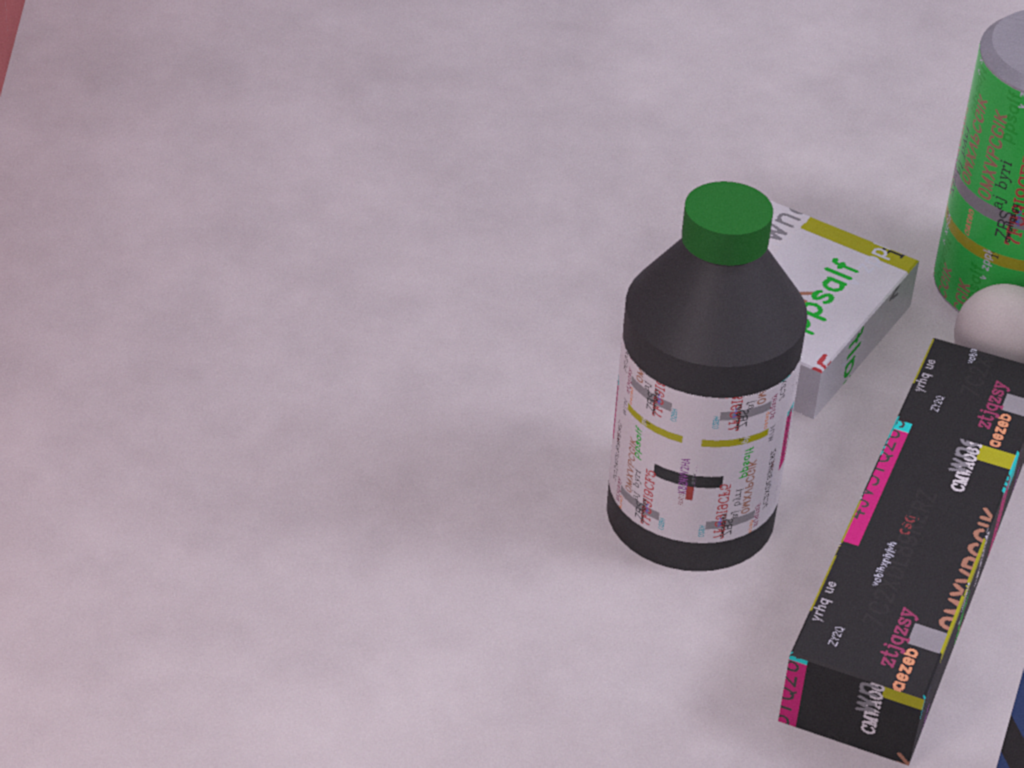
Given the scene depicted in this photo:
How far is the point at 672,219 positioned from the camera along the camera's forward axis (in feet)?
3.31

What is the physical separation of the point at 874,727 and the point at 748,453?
0.10 m

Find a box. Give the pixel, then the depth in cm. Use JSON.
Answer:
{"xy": [910, 557], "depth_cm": 80.7}

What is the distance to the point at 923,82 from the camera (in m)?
1.10

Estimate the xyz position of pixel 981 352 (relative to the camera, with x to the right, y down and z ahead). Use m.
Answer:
(0.182, -0.012, 0.893)

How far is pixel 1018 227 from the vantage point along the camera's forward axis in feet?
3.02

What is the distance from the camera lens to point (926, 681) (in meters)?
0.76

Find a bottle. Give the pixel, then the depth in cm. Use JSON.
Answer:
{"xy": [706, 388], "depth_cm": 78.9}

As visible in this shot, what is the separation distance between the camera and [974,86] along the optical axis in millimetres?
911

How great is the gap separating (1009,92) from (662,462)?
20.9cm

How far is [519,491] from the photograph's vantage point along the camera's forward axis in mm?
875

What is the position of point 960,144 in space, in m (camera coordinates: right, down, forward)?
(0.181, -0.097, 0.934)

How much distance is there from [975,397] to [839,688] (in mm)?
155

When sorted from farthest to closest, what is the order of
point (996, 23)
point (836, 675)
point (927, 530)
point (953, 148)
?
point (953, 148)
point (996, 23)
point (927, 530)
point (836, 675)

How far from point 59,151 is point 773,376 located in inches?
15.27

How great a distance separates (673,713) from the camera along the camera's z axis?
0.80 meters

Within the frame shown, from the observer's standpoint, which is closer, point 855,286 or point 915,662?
point 915,662

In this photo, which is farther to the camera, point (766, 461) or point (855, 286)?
point (855, 286)

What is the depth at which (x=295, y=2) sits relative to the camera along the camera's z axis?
3.704 feet
